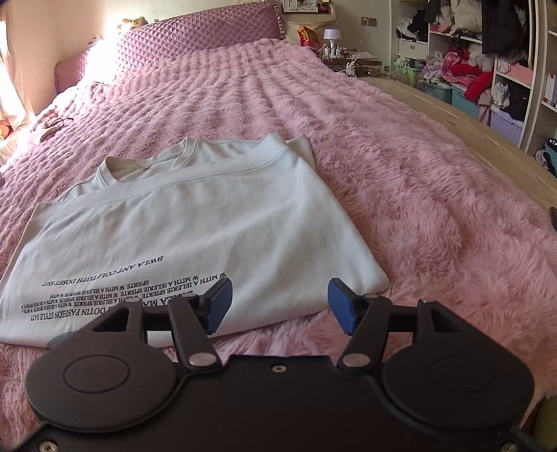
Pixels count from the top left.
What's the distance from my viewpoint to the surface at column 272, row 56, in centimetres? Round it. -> 133
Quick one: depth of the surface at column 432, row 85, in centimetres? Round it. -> 164
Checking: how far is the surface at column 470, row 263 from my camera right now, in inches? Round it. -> 7
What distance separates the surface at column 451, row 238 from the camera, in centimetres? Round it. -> 19
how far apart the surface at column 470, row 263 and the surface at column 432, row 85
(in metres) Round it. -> 2.18
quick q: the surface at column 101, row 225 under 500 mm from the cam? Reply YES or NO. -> YES
